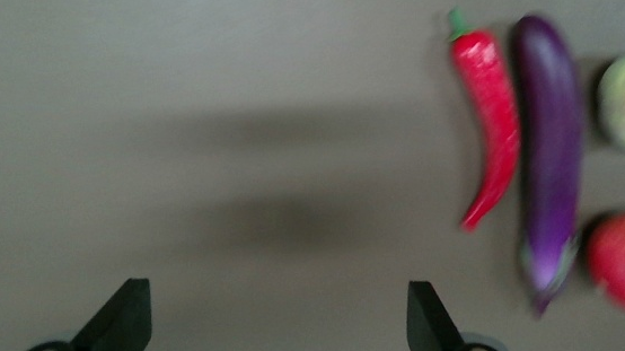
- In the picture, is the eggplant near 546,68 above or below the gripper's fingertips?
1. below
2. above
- 2
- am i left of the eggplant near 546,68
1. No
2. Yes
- 2
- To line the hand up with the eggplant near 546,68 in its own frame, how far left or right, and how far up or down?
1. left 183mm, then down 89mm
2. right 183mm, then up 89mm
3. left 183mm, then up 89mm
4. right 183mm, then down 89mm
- 2
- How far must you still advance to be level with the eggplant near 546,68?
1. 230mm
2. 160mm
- 2
